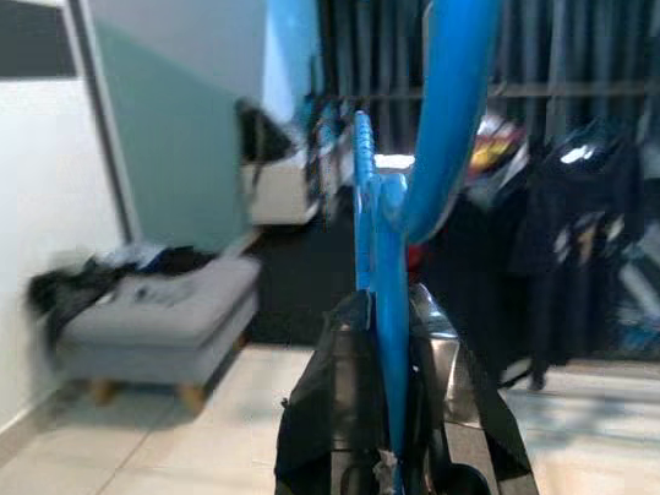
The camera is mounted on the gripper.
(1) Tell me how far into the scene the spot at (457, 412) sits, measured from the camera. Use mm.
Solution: ~68 mm
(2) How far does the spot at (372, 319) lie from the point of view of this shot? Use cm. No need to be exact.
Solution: ~8 cm
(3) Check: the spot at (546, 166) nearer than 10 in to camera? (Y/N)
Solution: N
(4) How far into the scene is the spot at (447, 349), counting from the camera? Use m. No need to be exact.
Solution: ~0.08 m
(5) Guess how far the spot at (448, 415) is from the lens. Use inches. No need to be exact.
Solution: ~3 in
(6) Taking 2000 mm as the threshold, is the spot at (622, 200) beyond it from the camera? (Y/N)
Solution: N
